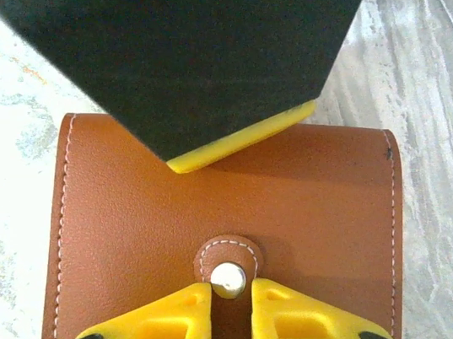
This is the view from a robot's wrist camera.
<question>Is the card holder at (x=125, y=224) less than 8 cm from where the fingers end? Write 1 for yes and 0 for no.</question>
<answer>1</answer>
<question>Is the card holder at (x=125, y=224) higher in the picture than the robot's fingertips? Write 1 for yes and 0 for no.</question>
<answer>1</answer>
